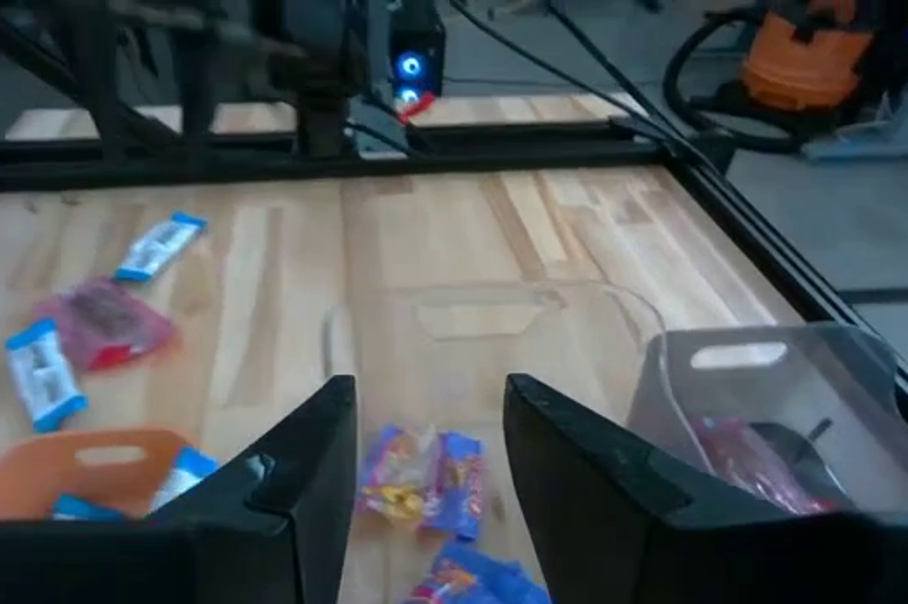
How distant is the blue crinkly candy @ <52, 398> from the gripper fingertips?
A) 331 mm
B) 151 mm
A) 331 mm
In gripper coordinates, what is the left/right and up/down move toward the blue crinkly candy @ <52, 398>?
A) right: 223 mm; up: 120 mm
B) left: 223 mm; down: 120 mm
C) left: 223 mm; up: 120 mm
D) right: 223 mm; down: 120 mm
B) left: 223 mm; down: 120 mm
